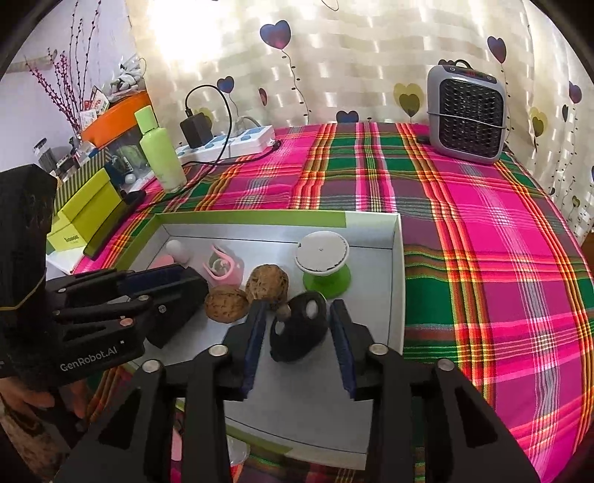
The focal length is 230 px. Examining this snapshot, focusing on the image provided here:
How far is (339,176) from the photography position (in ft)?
0.821

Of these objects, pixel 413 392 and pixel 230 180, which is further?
pixel 230 180

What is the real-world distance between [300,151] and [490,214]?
27.1cm

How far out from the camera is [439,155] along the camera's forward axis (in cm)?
25.3

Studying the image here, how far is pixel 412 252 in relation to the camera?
6.27 inches

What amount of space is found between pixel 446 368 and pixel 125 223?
433mm

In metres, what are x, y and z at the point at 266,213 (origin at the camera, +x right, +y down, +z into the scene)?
(-0.022, -0.028, 0.173)

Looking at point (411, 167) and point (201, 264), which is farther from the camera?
point (411, 167)

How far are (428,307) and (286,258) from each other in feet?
0.368

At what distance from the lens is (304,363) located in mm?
123

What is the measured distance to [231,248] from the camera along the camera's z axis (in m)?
0.202

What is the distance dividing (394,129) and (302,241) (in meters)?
0.327

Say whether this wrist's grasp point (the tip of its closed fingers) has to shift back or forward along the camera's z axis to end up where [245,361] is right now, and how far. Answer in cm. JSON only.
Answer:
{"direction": "back", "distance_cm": 5.5}

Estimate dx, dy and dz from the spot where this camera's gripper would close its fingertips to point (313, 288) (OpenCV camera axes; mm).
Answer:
(11, -10, 22)

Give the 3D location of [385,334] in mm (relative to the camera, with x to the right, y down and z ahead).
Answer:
(54, 51, 123)

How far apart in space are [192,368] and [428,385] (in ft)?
0.268

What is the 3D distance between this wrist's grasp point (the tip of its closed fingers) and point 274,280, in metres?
0.024

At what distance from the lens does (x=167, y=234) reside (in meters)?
0.237

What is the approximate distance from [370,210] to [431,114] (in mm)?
183

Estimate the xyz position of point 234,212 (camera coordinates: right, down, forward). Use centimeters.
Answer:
(-5.1, -3.0, 18.2)

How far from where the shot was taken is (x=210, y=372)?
2.51 inches

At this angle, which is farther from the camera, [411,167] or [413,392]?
[411,167]

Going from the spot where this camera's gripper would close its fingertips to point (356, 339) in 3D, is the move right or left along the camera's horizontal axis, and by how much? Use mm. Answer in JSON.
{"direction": "right", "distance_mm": 23}

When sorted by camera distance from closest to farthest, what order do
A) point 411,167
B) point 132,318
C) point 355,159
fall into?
point 132,318, point 411,167, point 355,159

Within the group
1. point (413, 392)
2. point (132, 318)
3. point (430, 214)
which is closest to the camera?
point (413, 392)

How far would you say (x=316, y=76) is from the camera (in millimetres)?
353

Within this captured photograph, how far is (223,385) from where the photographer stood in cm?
6.3
